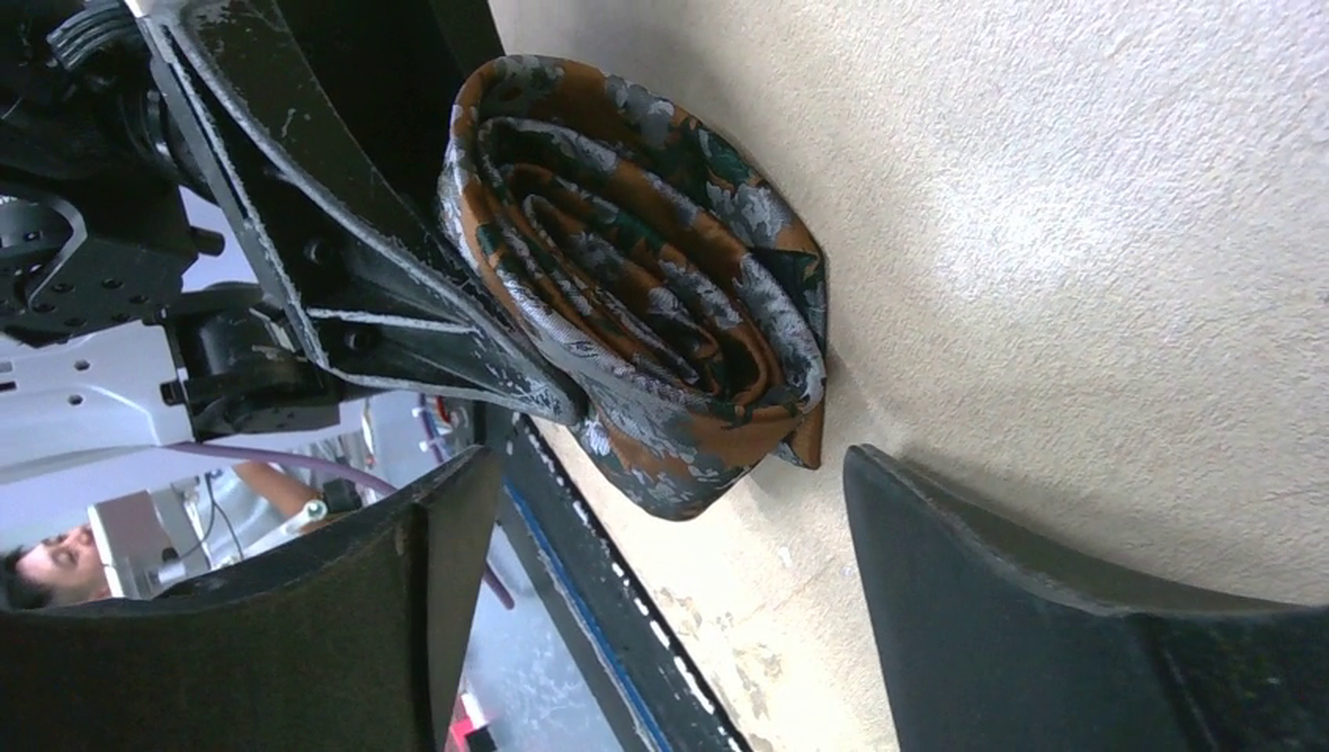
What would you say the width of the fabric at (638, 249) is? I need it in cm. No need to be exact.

Roughly 6 centimeters.

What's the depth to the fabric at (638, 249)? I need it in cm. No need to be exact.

Estimated at 16 centimeters.

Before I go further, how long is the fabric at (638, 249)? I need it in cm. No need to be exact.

Roughly 10 centimeters.

